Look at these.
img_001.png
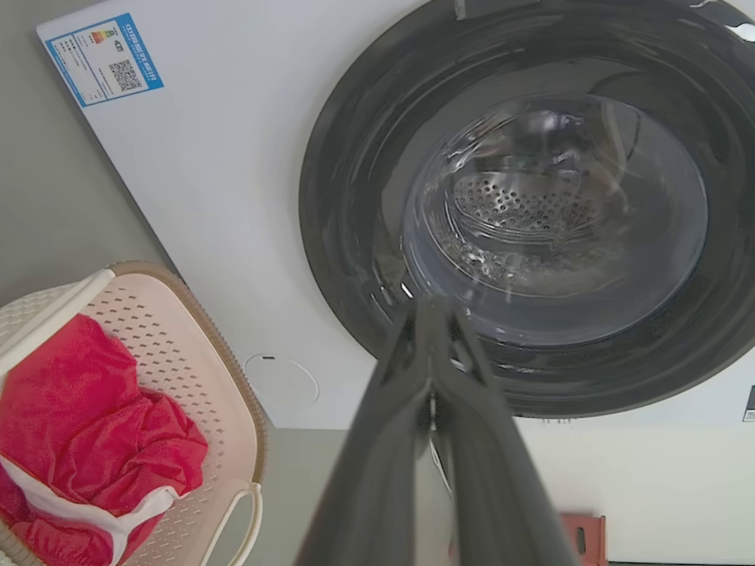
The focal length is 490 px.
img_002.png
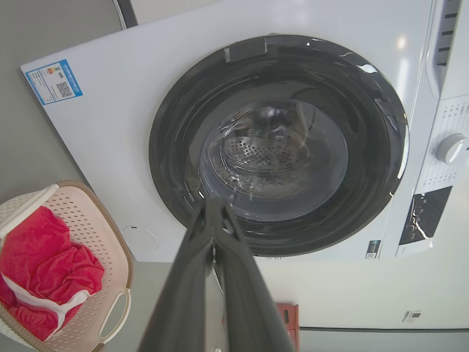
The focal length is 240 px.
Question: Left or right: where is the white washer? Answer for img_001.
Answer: left

